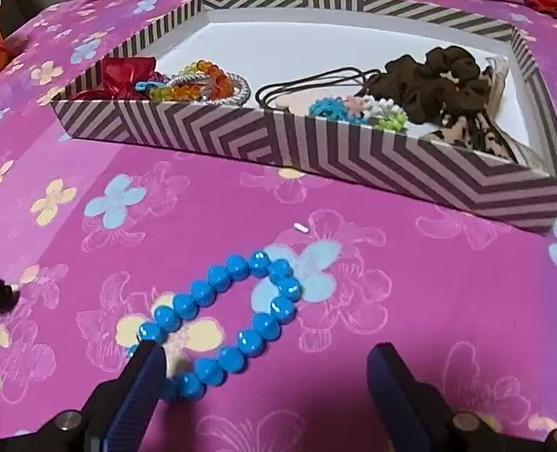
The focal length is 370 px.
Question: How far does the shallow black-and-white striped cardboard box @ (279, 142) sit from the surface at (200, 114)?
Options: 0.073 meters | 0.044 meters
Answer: 0.044 meters

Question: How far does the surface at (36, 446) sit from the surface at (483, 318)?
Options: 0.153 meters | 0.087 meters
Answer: 0.153 meters

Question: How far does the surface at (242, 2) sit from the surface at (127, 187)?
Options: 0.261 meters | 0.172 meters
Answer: 0.261 meters

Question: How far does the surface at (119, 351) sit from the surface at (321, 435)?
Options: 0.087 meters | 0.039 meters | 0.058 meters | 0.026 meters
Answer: 0.087 meters

